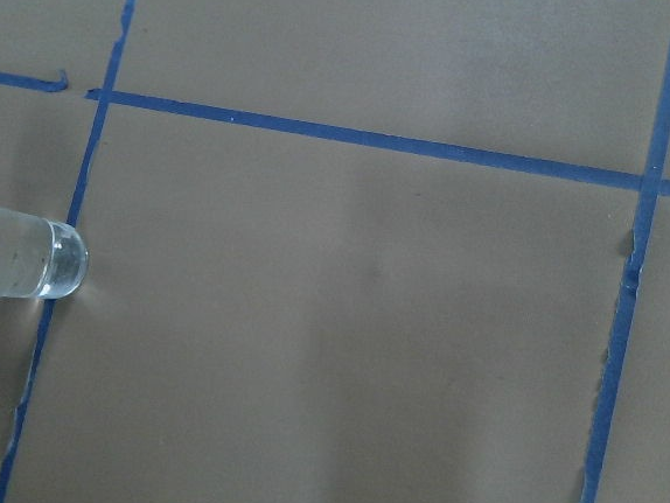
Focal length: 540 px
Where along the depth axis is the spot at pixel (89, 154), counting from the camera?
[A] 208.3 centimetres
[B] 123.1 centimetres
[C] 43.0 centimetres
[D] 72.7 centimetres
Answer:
C
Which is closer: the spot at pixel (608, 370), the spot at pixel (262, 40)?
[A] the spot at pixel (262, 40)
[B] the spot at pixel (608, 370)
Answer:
B
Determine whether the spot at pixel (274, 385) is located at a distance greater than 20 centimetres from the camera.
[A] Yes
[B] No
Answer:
A
